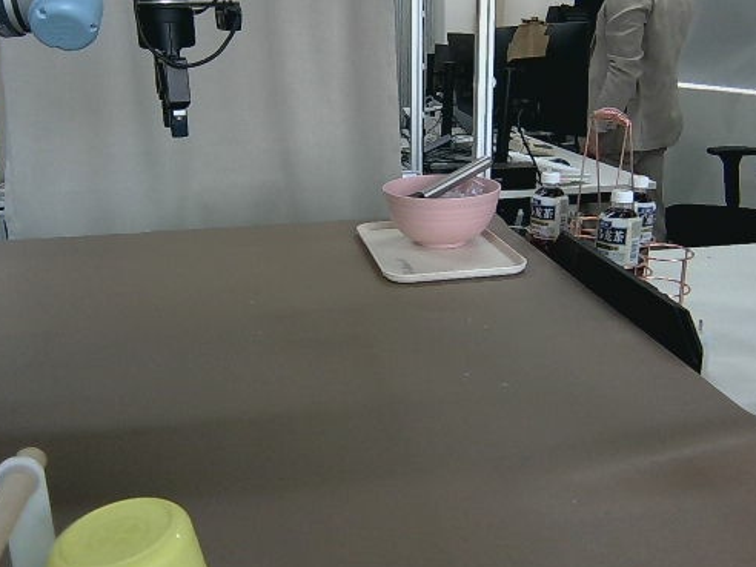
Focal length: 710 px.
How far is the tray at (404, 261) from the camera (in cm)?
113.3
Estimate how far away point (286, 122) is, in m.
1.905
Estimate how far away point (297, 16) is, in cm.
185.2
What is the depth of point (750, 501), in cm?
53.5
